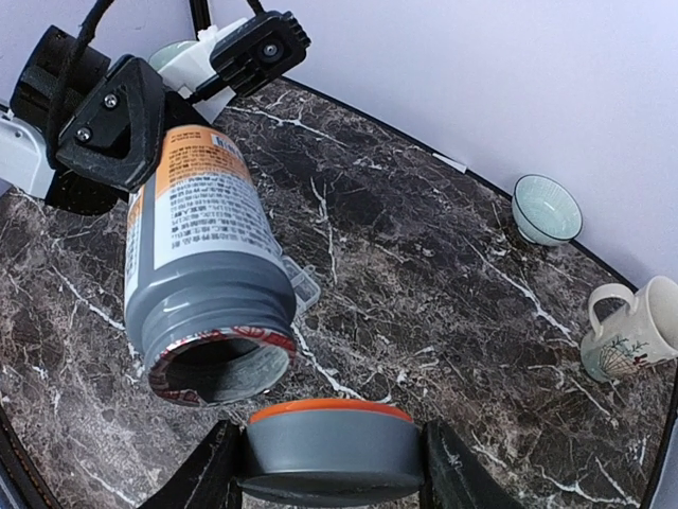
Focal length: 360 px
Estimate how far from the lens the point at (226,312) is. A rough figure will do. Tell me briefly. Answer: Approximately 8 cm.
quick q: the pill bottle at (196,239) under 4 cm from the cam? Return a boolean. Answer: False
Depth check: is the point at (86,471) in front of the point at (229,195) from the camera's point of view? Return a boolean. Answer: False
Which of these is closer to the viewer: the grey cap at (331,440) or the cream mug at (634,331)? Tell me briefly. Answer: Closer: the grey cap
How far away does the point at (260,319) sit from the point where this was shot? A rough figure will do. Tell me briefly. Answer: Approximately 9 cm.
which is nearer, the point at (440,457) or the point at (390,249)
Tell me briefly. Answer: The point at (440,457) sits closer.
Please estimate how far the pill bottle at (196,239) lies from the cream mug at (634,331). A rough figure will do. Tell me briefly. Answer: Just about 41 cm.
